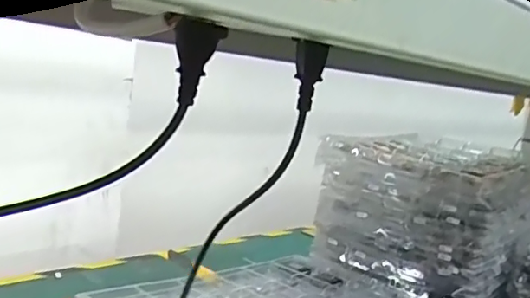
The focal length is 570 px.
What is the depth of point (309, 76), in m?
0.394
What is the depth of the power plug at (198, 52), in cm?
34.6
